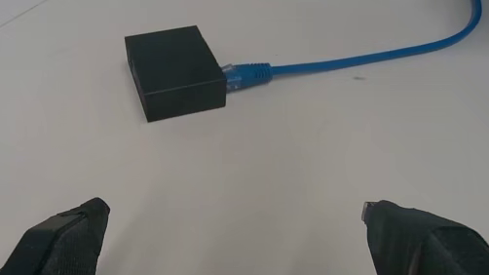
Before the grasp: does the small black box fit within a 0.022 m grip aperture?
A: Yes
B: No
B
